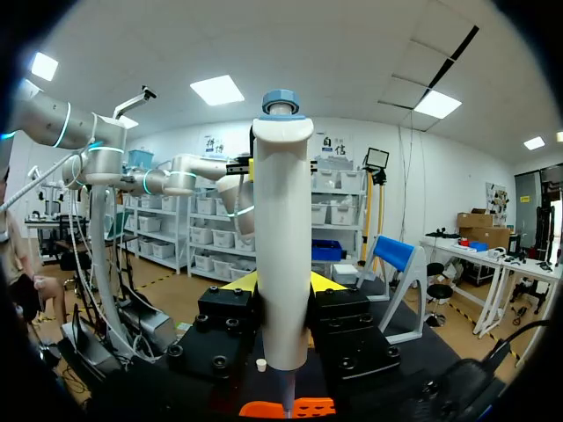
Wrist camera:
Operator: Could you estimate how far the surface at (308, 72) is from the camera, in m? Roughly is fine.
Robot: 1.69 metres.
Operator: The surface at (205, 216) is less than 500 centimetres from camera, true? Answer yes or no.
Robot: Yes.
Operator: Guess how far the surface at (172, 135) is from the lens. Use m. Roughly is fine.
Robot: 3.15 metres.
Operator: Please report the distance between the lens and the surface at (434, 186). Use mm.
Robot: 2420 millimetres.
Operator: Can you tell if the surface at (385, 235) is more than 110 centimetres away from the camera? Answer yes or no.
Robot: Yes.
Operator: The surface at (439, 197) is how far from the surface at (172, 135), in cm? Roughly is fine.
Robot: 523 centimetres.
